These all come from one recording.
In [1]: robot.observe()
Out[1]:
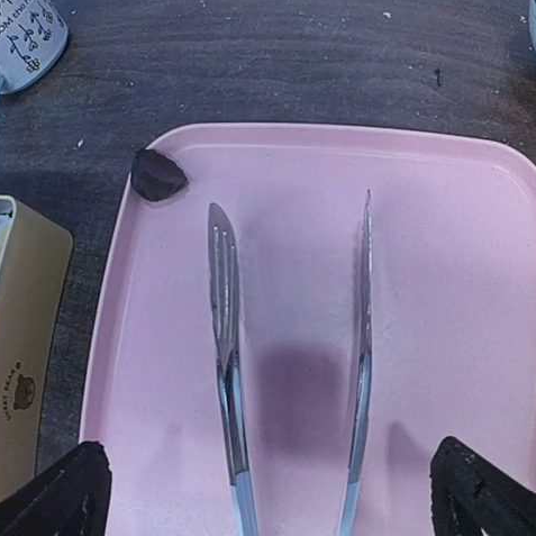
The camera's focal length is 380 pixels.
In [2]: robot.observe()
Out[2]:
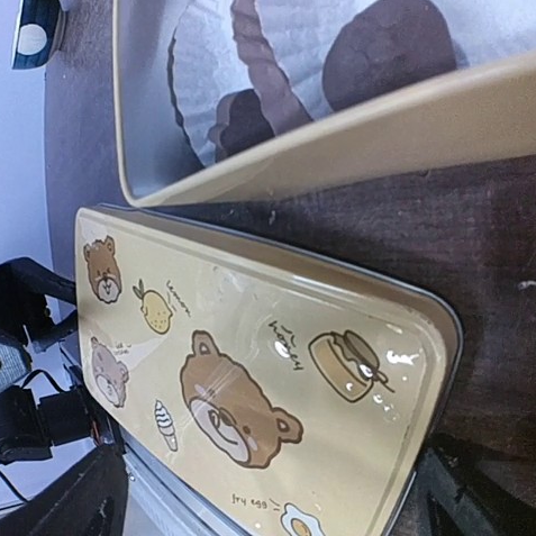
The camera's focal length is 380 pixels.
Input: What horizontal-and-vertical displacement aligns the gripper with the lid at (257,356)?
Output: Left by 0.003 metres, then up by 0.017 metres.
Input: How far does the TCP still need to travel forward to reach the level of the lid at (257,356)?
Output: 0.029 metres.
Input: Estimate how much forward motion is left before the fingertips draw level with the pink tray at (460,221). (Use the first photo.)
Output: 0.099 metres.
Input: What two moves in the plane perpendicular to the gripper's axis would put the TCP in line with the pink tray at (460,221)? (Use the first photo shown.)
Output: Right by 0.094 metres, then up by 0.038 metres.
